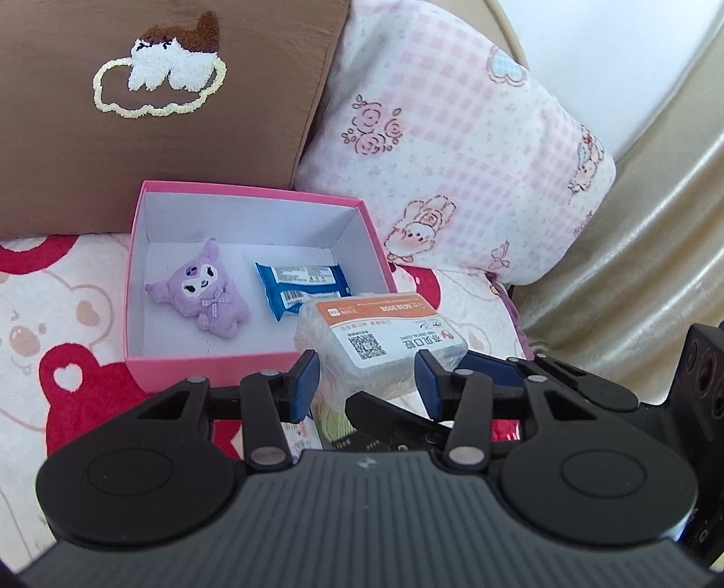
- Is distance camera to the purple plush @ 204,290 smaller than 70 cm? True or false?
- true
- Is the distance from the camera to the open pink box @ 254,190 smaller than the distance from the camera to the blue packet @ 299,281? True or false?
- true
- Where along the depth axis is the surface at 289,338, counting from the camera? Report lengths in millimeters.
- 403 mm
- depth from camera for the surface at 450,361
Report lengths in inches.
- 6.9 in
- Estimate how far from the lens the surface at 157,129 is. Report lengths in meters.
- 0.284 m
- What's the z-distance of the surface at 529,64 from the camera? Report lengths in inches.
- 19.3 in
